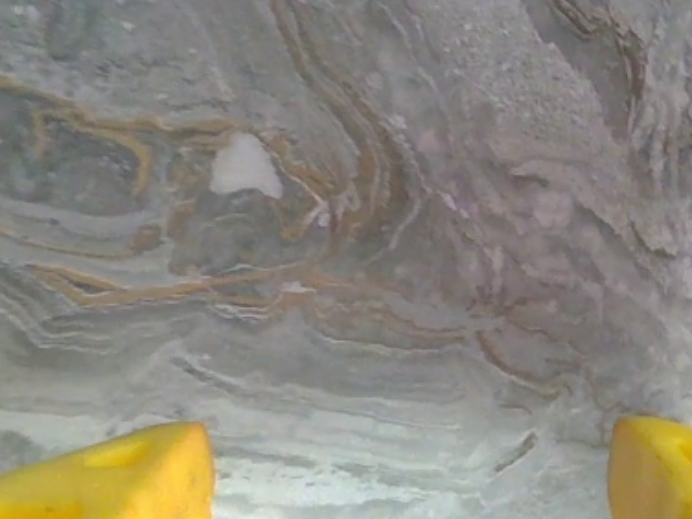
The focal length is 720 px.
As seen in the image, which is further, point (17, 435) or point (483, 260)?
point (483, 260)

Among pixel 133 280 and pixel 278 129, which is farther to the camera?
pixel 278 129

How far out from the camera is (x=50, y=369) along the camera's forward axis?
0.17 meters

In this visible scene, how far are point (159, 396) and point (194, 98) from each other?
0.253 ft

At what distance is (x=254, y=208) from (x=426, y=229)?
0.06 m

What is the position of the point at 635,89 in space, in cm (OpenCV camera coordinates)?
(13.0, -7.6, 31.0)

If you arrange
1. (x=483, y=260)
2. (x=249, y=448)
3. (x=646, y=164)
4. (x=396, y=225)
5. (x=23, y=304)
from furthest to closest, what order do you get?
(x=646, y=164) > (x=483, y=260) > (x=396, y=225) > (x=249, y=448) > (x=23, y=304)

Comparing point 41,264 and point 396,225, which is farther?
point 396,225

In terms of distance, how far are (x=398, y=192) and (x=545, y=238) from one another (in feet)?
0.25

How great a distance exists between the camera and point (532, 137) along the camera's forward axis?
270mm

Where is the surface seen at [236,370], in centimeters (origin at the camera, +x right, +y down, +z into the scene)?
(-2.9, 3.0, 20.2)

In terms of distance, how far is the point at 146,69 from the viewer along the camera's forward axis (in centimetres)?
18.3

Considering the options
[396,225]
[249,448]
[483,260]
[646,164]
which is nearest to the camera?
[249,448]

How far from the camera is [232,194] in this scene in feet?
0.65

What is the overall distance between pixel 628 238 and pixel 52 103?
23.9cm

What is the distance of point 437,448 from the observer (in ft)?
0.81

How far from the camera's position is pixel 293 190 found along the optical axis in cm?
21.0

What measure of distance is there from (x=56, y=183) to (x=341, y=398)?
10.2 cm

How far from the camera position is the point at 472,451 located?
256 mm

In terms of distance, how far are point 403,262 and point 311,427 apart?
59 mm

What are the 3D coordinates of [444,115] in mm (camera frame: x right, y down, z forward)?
(34, -50, 243)

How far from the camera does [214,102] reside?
0.638 feet

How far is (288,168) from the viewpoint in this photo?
8.21 inches
